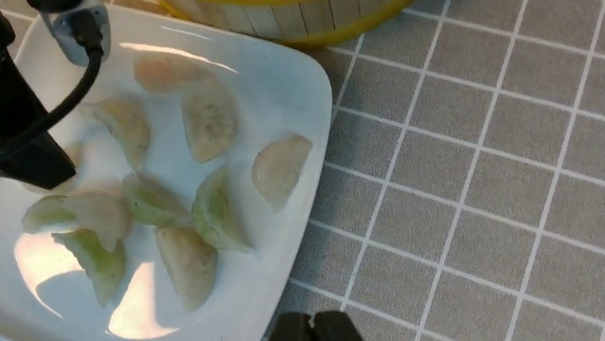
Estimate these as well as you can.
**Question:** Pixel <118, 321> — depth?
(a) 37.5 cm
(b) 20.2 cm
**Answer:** a

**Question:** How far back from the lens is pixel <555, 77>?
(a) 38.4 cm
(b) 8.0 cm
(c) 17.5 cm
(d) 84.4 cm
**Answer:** a

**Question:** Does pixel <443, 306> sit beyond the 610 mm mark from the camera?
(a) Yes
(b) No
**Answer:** b

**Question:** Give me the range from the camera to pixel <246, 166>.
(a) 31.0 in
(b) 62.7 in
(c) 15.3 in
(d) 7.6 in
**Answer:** c

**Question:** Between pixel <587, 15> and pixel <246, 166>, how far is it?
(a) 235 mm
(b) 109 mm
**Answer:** a

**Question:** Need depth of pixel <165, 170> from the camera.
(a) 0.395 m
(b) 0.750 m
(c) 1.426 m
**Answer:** a

